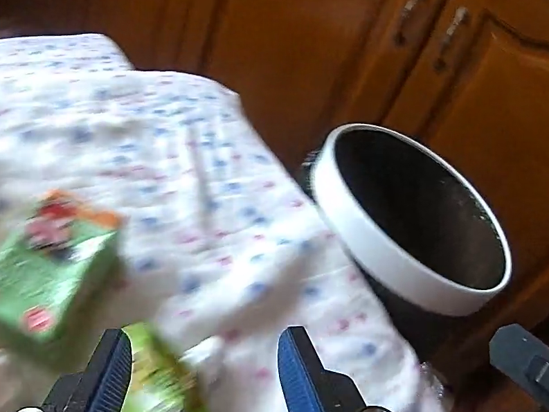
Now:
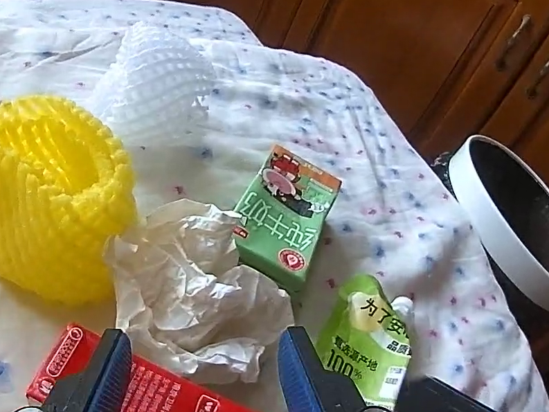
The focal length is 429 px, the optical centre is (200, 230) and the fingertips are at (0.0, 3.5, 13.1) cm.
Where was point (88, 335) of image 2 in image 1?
out of view
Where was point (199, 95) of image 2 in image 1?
out of view
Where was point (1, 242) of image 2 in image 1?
out of view
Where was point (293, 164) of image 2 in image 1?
[64, 209]
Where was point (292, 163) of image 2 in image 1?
[66, 206]
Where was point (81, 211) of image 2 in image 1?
out of view
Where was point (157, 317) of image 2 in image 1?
out of view
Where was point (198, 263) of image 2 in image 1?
out of view
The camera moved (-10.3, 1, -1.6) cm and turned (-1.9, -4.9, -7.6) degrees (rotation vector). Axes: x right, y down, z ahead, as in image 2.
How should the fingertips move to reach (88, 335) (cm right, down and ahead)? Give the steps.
Same point in image 1: out of view, so can't triangulate
Estimated depth ~ 13.6 cm
Right of the camera ~ -3.7 cm
Down from the camera ~ 3.5 cm
Offset = (right, down, depth) - fingertips = (-3.7, 3.5, 13.6) - (0.0, 3.5, 13.1) = (-3.7, 0.0, 0.5) cm
Is that point where the fingertips would close? maybe
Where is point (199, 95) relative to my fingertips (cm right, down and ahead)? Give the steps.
Same point in image 1: out of view, so can't triangulate
Estimated depth ~ 23.6 cm
Right of the camera ~ -0.1 cm
Down from the camera ~ -7.7 cm
Offset = (right, down, depth) - fingertips = (-0.1, -7.7, 23.6) - (0.0, 3.5, 13.1) = (-0.1, -11.2, 10.5) cm
Is that point where the fingertips would close? no
